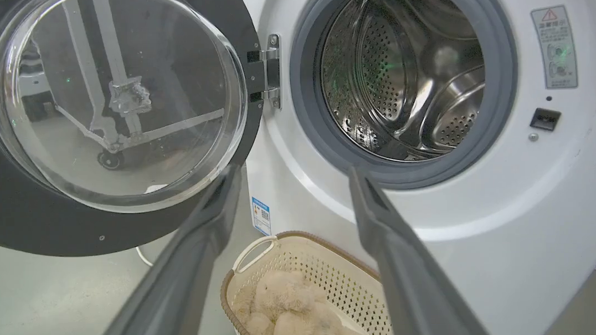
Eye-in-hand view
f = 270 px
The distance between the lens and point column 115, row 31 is 12.3 inches.
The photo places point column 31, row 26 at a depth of 10.0 inches.
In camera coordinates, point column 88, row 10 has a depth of 11.3 inches.
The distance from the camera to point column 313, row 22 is 16.8 inches.
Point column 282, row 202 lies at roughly 25.1 inches from the camera.
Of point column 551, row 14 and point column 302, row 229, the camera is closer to point column 551, row 14.
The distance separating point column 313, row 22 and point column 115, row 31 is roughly 11.0 inches.
